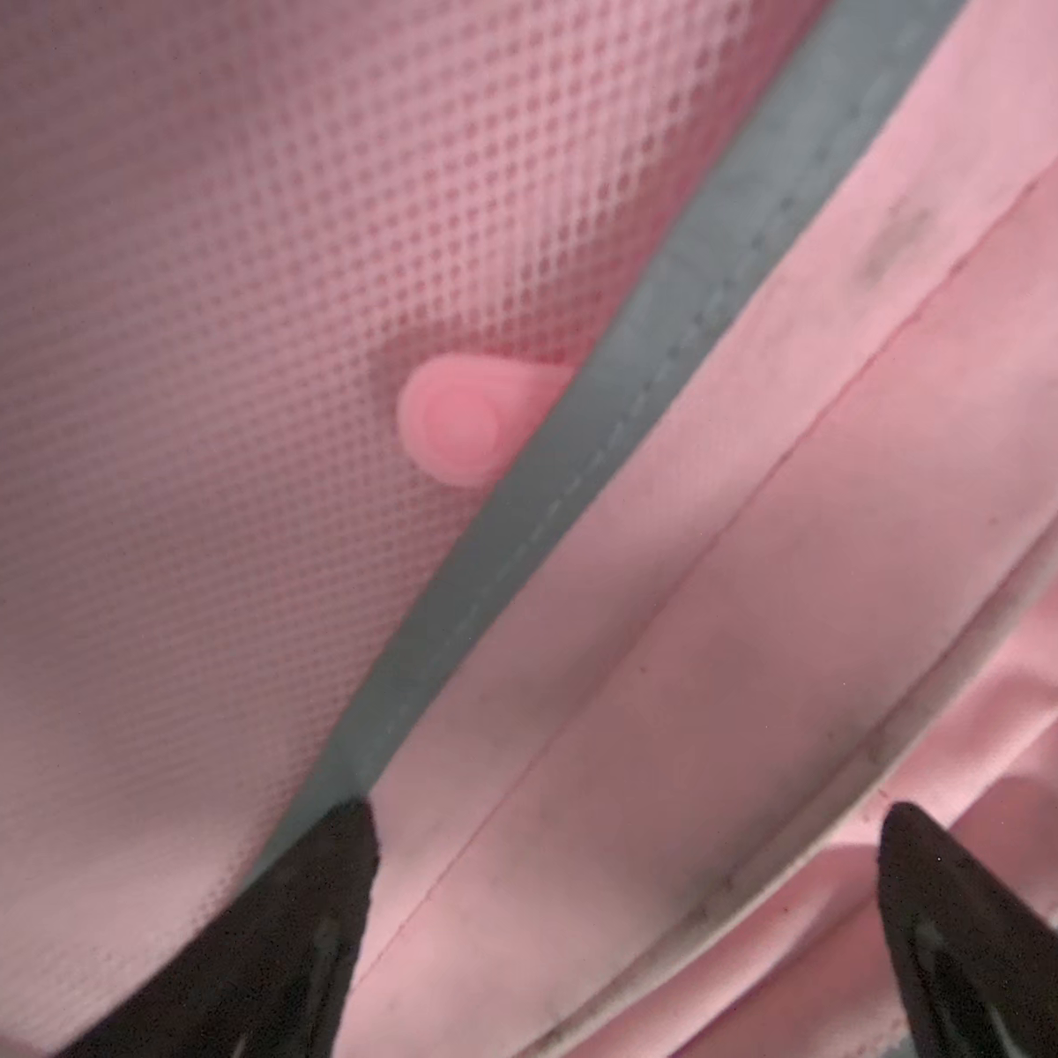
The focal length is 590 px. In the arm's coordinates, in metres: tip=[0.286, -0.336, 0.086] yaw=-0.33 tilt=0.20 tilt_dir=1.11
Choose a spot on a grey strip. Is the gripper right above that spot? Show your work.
Grey strip: pixel (665, 320)
Where the gripper would land: (609, 849)
Gap right in the picture ≈ 0.005 m
Gap up in the picture ≈ 0.075 m
Picture right, in the arm's axes = (cos(yaw), sin(yaw)) = (cos(-0.33), sin(-0.33)) = (0.946, -0.324)
Picture up, in the arm's axes = (-sin(yaw), cos(yaw)) = (0.324, 0.946)
Move = gap right × picture right + gap up × picture up = 0.005 × (0.946, -0.324) + 0.075 × (0.324, 0.946) = (0.029, 0.069) m
New position = tip + move = (0.286, -0.336) + (0.029, 0.069) = (0.315, -0.267) m
Distance to move = √(0.029² + 0.069²) = 0.075 m
Lined up (within 0.02 m)? 0.075 ≥ 0.02, so no
